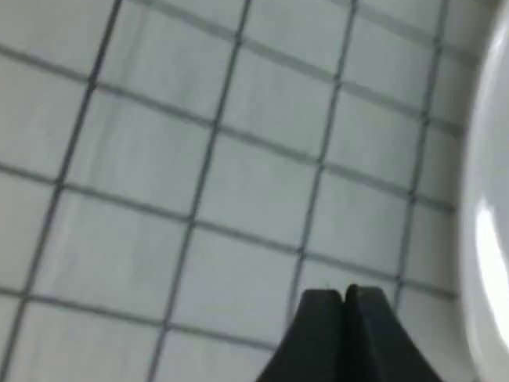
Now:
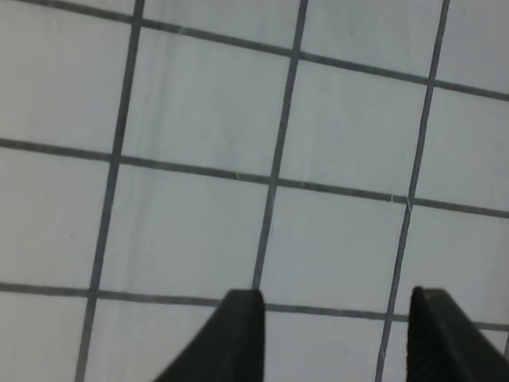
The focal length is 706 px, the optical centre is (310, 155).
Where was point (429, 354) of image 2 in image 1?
on the gripper
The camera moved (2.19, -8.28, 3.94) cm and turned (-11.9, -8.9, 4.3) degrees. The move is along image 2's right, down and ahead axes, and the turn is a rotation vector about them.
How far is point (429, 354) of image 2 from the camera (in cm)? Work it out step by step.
Match in image 1: it moves with the camera, so can't triangulate
Depth by eye ≈ 10.0 cm
